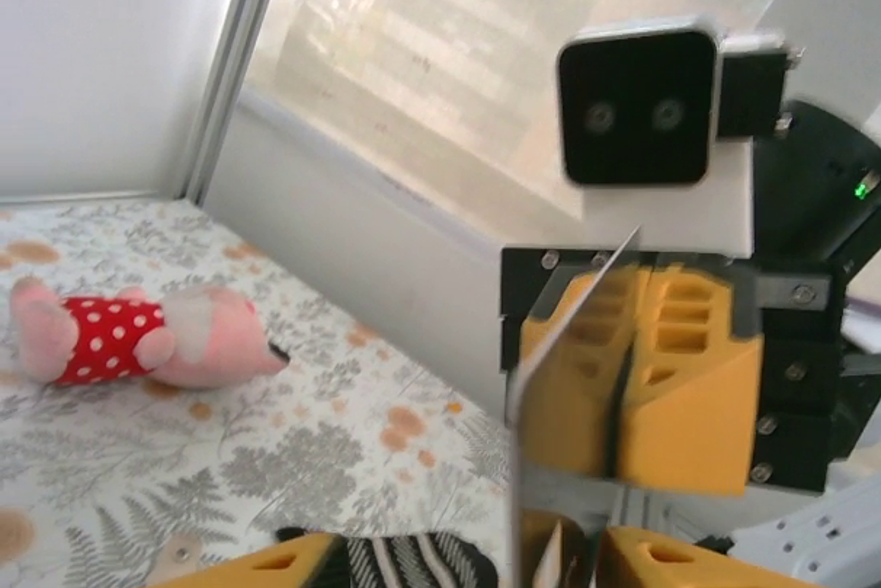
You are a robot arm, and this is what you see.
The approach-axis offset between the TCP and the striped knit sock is 248 mm.
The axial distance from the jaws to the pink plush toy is 342 mm.
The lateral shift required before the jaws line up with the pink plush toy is 214 mm to the left.
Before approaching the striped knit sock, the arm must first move 29 mm to the left and 279 mm down.
